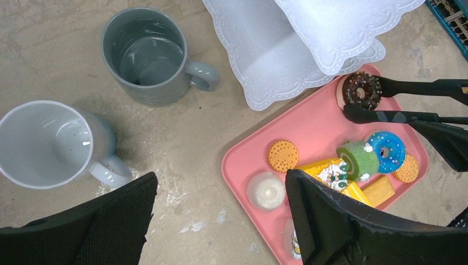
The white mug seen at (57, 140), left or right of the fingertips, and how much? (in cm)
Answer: Looks like 22.3 centimetres to the left.
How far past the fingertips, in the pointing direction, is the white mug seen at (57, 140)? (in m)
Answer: 0.117 metres from the fingertips.
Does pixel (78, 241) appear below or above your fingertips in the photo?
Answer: In the photo, pixel (78, 241) is below the fingertips.
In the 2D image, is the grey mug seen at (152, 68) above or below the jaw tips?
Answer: In the 2D image, the grey mug seen at (152, 68) is above the jaw tips.
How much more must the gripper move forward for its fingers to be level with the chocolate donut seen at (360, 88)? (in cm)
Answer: Roughly 21.4 centimetres.
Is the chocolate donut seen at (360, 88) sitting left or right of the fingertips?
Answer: right
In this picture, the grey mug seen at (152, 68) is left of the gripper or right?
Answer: Left, as far as I can tell.
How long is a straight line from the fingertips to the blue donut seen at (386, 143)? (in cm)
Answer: Distance is 32.1 centimetres.
